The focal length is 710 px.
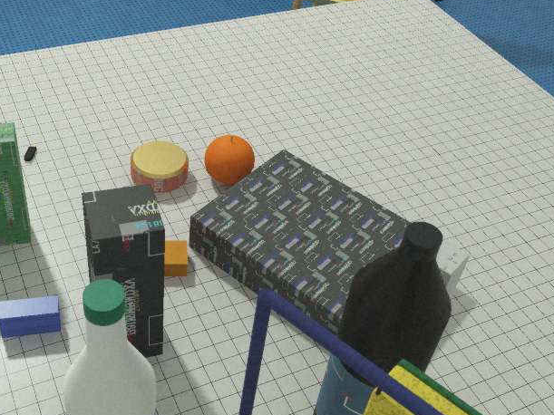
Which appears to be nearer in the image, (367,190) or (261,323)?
(261,323)

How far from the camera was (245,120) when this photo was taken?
1184 mm

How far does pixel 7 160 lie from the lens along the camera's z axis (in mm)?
829

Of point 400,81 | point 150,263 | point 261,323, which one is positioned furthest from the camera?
point 400,81

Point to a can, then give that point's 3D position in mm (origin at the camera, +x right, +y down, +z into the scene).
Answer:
(160, 166), at (-168, -59, 1021)

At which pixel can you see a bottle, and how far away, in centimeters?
(109, 369), 54.1 centimeters

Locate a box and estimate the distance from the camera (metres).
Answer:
[130,257], 0.700 metres

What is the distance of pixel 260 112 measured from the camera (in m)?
1.204

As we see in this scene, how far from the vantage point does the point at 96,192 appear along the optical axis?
0.716m

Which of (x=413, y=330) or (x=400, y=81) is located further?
(x=400, y=81)

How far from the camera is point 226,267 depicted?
930 mm

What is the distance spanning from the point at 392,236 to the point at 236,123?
363 mm

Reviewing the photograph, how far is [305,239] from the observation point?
3.006ft

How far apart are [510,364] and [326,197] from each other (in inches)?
12.23

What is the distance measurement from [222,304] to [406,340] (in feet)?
1.125

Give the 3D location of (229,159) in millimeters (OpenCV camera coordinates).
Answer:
(-67, -69, 1015)

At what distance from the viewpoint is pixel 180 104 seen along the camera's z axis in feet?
3.919

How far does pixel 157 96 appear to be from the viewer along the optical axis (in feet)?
3.949

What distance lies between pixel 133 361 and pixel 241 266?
357mm

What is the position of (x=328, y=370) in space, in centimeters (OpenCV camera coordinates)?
(5.0, 15.9, 70.5)
